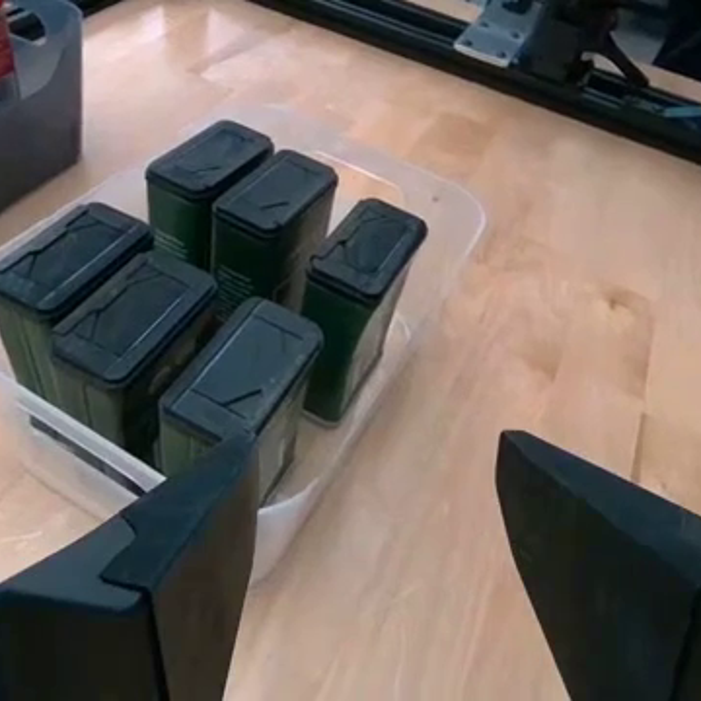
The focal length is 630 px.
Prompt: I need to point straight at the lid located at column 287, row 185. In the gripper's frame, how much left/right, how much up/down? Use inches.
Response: Shift 0.8 in left and 1.3 in up.

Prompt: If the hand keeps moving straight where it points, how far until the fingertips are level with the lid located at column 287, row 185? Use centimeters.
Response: About 17.0 cm along the axis.

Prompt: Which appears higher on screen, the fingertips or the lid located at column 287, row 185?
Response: The lid located at column 287, row 185 is higher in the picture.

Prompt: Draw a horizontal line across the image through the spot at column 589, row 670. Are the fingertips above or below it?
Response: In the image, the fingertips are above the spot at column 589, row 670.

